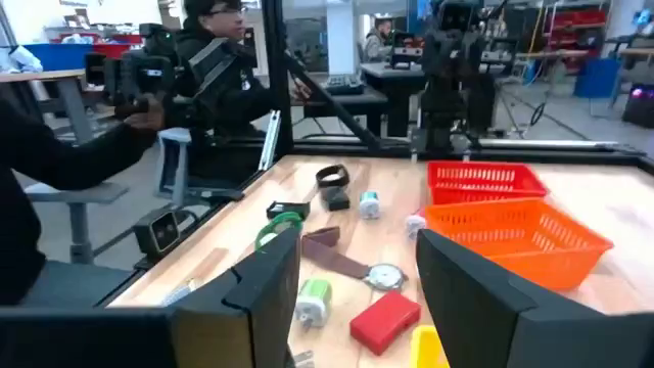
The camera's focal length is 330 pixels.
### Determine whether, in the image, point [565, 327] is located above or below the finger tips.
below

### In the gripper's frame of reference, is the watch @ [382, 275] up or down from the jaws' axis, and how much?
down by 168 millimetres

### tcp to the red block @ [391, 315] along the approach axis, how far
147 millimetres

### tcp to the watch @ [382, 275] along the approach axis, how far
217 millimetres

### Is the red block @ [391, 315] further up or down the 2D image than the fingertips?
down

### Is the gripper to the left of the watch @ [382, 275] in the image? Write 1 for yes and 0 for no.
1

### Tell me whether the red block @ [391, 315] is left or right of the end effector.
right

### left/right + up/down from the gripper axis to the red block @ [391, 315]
right by 48 millimetres, then down by 162 millimetres

